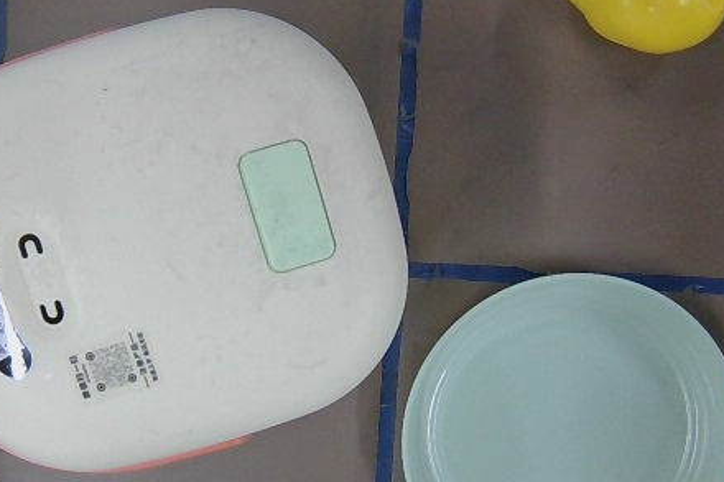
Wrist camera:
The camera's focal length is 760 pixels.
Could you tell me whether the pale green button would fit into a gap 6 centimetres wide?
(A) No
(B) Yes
B

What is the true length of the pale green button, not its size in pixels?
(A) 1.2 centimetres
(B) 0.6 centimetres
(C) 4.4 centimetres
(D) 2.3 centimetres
C

